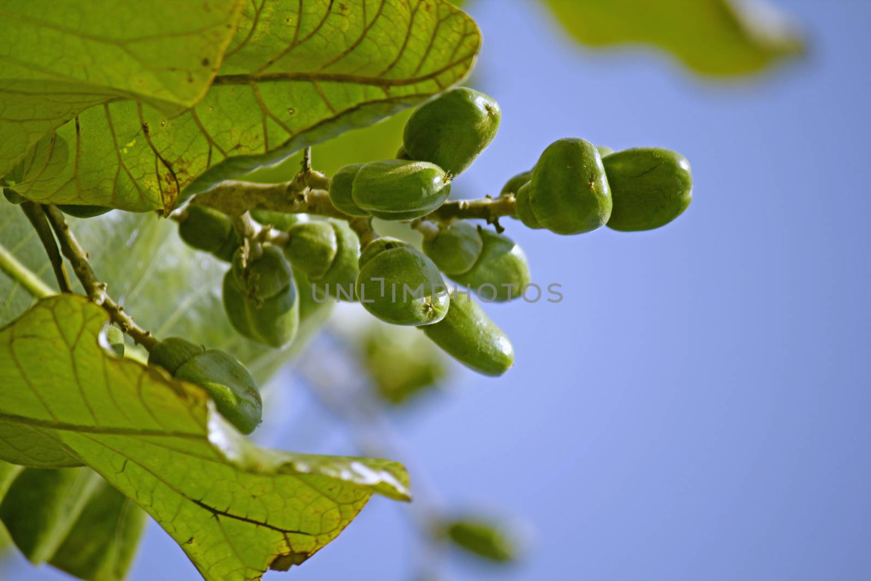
What would the cluster of green fruit at (447, 249) measure tip to tip? I need it in inches.
4.1 inches
dist the fruit stalk at (93, 281) to the green fruit at (213, 379)? I need it in inches.
1.5 inches
Before I do anything, I need to know how wide the thin twig at (268, 199) is. I need it in inches.
0.2 inches
Looking at the cluster of green fruit at (447, 249), how wide is it? I need it in inches.
2.3 inches
